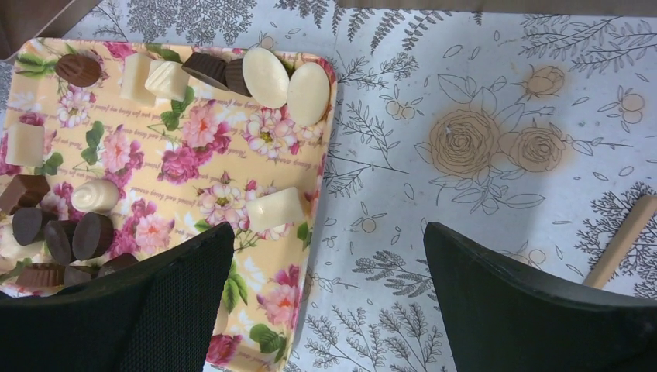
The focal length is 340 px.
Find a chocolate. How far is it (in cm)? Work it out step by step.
Pixel: (93, 232)
Edge pixels: (87, 258), (98, 214)
Apparent span = sqrt((98 - 87)^2 + (258 - 214)^2) = 45 px
Real span: about 3.4 cm
Depth = focal length * real span / apparent span = 340 * 3.4 / 45 = 25.7 cm
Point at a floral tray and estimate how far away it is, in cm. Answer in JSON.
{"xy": [232, 167], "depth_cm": 23.8}
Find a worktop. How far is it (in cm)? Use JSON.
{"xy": [481, 93], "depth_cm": 20.0}
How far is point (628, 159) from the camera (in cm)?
17.9
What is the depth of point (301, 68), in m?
0.211
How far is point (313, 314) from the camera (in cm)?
22.2
